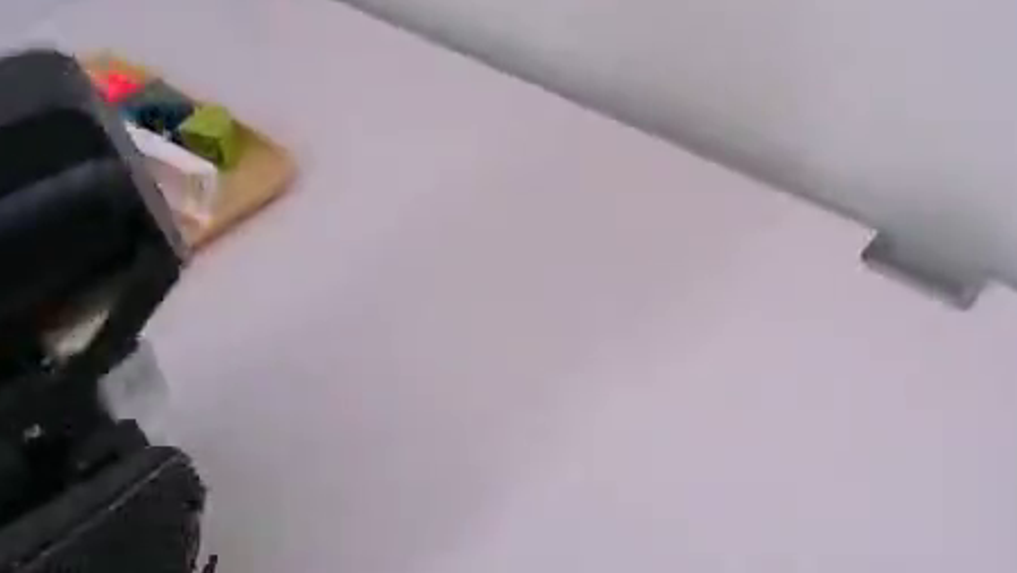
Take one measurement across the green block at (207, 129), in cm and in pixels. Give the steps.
True size ~ 3.9 cm
Edges: (191, 115), (237, 156)
Size in pixels = sqrt((237 - 191)**2 + (156 - 115)**2) = 62 px
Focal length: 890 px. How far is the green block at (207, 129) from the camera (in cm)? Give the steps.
Distance from the camera = focal length * true size / size in pixels = 890 * 3.9 / 62 = 56.0 cm
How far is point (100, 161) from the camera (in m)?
0.223
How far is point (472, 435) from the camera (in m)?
0.425
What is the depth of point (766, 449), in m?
0.414
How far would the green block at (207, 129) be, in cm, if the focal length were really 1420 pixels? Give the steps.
Distance from the camera = focal length * true size / size in pixels = 1420 * 3.9 / 62 = 89.3 cm
